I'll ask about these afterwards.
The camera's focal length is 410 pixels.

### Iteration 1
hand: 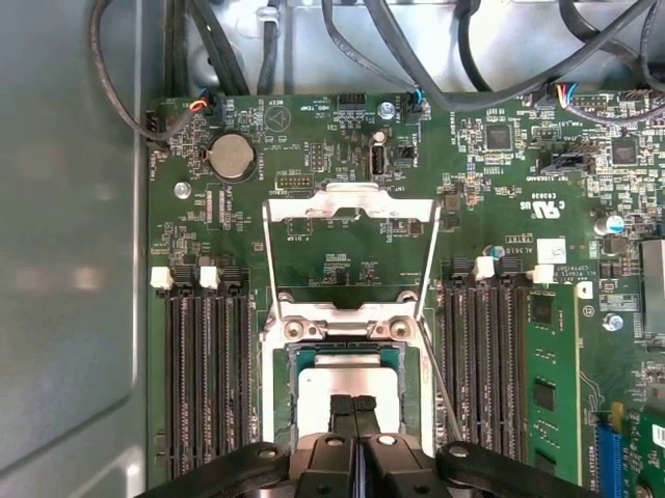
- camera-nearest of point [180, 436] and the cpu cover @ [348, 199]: The cpu cover @ [348, 199].
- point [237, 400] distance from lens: 181 millimeters.

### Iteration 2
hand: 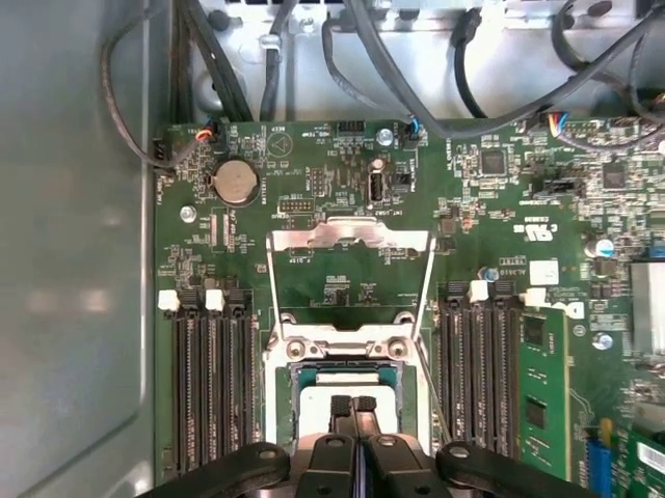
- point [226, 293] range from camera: 182 millimeters.
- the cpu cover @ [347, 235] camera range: 191 millimeters.
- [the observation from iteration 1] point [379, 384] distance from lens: 175 millimeters.
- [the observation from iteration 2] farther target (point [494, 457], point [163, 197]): Point [163, 197].
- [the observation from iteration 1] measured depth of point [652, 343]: 184 millimeters.
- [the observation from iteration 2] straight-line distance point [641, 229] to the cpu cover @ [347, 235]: 140 millimeters.
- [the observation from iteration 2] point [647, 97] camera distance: 202 millimeters.
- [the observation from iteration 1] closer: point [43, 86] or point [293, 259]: Point [43, 86].
